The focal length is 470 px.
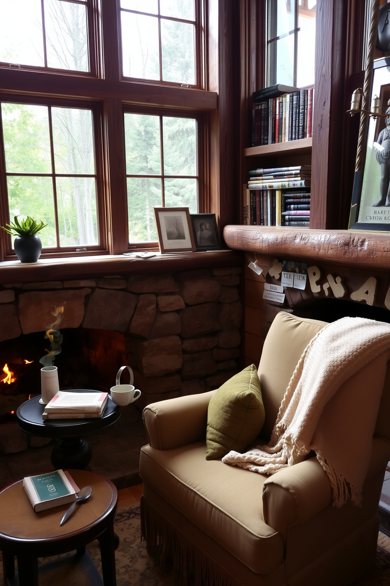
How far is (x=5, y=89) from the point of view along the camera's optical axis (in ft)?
8.26

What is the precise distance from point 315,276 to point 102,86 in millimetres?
1630

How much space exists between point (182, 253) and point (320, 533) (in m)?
1.81

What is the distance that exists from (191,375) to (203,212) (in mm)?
1124

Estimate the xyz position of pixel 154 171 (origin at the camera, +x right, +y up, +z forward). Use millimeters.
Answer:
(-262, 791, 3049)

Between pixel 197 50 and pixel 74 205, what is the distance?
132 centimetres

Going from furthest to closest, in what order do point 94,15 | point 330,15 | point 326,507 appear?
point 94,15, point 330,15, point 326,507

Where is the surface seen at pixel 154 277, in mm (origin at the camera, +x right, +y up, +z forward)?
(-246, 95, 2857)

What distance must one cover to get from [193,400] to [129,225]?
1396 mm

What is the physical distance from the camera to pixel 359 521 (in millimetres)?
1737

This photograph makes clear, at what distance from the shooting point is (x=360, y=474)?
1573 millimetres

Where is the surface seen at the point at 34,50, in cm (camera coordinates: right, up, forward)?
(-90, 136, 263)

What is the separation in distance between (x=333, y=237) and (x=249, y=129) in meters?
1.24

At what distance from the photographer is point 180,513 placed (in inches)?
69.2

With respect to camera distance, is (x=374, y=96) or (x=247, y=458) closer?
(x=247, y=458)

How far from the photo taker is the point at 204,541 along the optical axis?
5.38ft

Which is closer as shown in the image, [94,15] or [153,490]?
[153,490]

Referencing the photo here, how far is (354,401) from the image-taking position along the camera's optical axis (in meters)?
1.60

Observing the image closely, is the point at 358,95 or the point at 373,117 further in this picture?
the point at 373,117

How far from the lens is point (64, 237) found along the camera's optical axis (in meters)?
2.83

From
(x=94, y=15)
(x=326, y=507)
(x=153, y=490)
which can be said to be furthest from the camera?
(x=94, y=15)

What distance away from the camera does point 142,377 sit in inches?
118

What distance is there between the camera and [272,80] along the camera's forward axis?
303 centimetres
